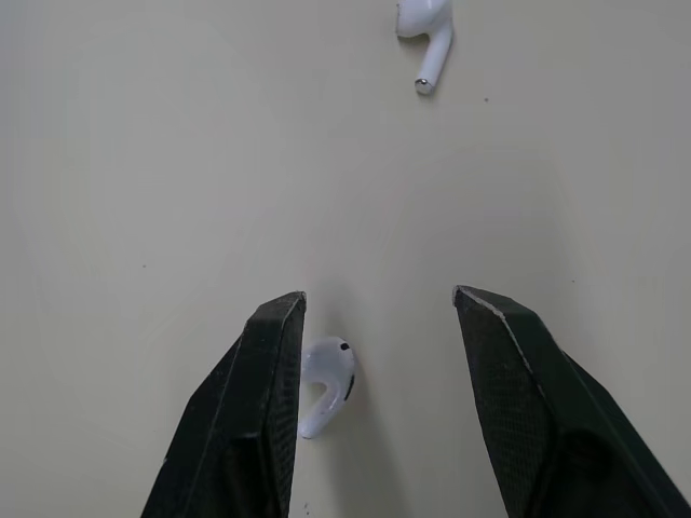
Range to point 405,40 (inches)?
5.7 in.
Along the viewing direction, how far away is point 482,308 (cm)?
Around 8.6 cm.
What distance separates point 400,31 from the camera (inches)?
Looks like 5.6 in.
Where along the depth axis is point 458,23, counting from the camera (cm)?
I'd say 14.3 cm.
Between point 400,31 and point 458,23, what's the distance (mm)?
I get 21 mm.
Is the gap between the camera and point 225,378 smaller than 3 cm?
No
